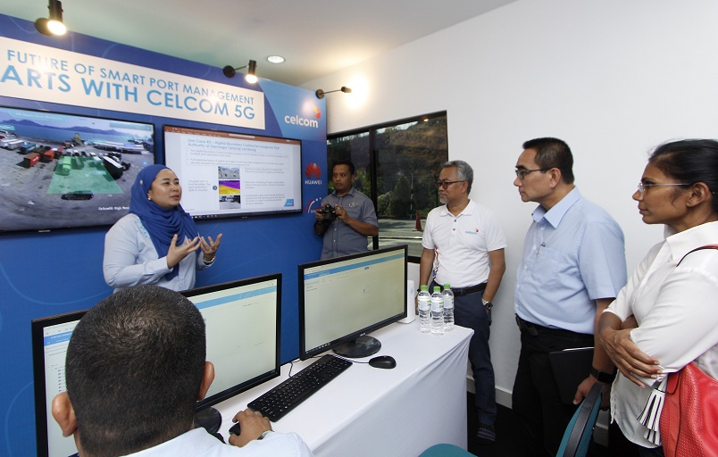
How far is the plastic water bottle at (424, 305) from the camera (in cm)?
190.6
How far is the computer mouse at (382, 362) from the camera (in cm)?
148.0
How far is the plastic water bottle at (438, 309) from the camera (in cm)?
187.8
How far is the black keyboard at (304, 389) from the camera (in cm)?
128.4
